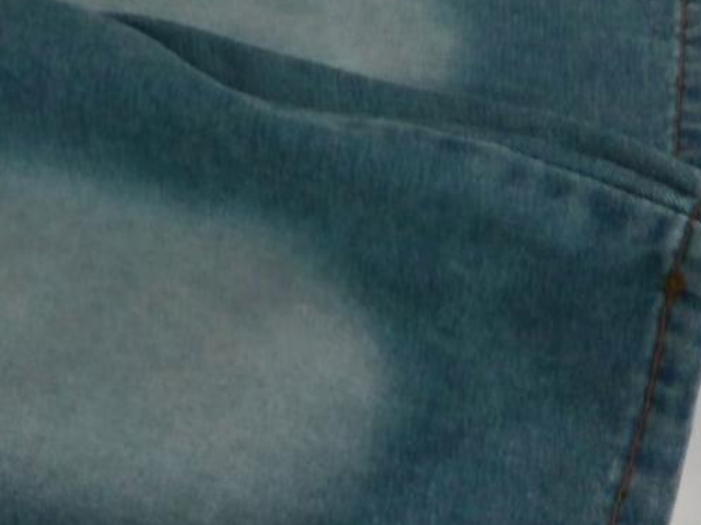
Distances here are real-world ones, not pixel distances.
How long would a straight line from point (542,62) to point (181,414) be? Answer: 16.0 cm.
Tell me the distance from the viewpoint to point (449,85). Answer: 27.7 cm.
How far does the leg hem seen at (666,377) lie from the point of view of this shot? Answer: 24.2 cm.
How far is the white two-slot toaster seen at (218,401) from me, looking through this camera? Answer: White two-slot toaster not visible.
